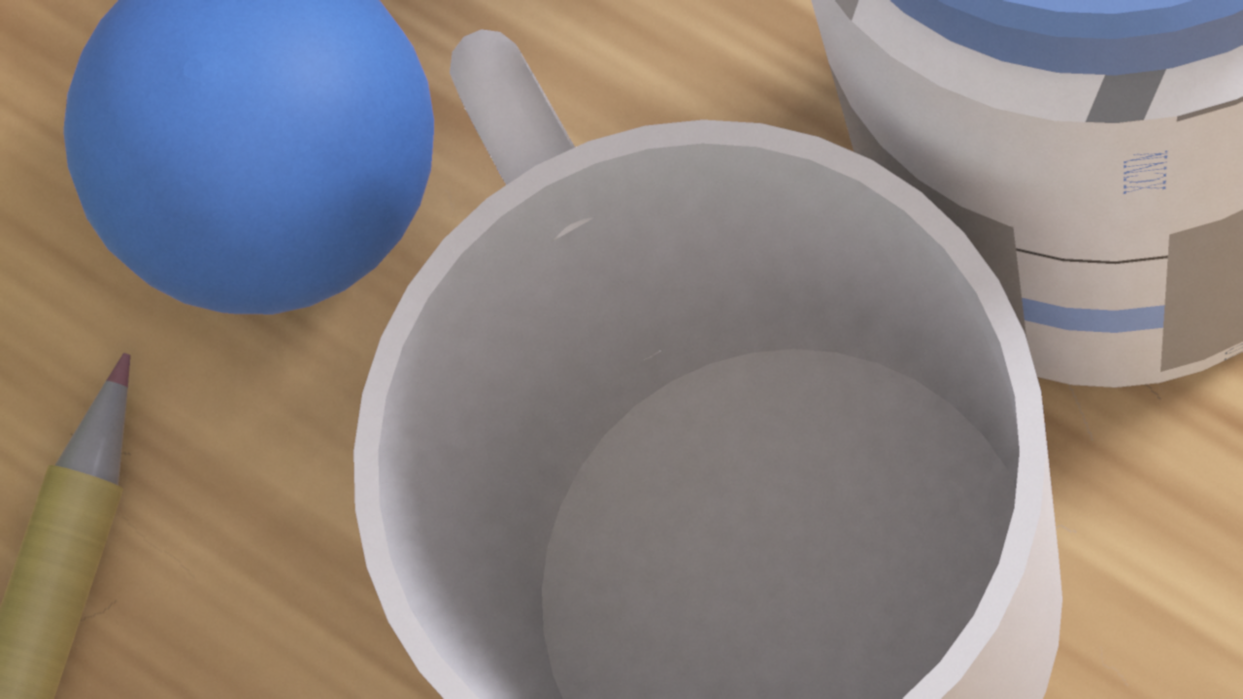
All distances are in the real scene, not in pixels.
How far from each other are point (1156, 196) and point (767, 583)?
116 millimetres

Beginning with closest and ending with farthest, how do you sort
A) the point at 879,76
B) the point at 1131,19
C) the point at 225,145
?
the point at 1131,19 → the point at 879,76 → the point at 225,145

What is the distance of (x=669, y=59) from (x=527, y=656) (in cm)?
10.5

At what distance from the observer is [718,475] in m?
0.430

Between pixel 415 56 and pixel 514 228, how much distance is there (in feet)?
0.298

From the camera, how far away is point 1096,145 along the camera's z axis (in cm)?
31.2

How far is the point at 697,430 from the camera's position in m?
0.433

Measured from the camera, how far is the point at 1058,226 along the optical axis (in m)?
0.344

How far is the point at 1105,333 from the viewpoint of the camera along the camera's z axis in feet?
1.284

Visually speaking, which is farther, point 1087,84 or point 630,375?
point 630,375

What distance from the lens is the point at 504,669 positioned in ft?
1.249

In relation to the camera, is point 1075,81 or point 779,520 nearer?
point 1075,81

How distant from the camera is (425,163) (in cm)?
42.7

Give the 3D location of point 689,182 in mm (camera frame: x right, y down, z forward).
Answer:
(9, -21, 352)

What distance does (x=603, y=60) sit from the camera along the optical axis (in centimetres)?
45.5

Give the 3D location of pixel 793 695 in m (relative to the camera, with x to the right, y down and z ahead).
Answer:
(0.026, 0.052, 0.420)

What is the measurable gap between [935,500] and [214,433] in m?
0.117
